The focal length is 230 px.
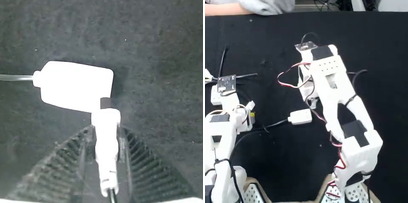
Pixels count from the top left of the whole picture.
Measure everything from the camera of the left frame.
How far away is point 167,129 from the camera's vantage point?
0.196 metres

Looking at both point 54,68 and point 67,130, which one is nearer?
point 54,68

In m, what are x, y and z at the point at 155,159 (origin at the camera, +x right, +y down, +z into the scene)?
(0.024, 0.025, 0.101)

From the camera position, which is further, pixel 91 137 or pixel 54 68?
pixel 54 68

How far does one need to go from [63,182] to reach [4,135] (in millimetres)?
149

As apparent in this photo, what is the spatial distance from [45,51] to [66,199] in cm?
11.5

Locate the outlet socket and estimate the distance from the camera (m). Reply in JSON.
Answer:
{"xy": [75, 87], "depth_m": 0.165}

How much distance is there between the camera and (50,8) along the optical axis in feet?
0.500

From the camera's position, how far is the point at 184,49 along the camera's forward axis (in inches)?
6.17

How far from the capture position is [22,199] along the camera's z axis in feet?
0.268

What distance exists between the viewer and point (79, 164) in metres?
0.099

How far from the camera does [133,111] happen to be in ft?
0.621

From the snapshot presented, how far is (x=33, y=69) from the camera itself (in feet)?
0.585

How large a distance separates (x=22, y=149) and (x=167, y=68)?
0.153 meters

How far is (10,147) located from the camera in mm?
228

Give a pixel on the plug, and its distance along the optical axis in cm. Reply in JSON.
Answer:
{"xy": [106, 151], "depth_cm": 11.6}

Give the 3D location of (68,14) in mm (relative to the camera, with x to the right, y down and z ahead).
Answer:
(-21, -56, 153)

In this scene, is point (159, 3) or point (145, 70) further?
point (145, 70)

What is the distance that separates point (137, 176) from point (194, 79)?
10.5 cm
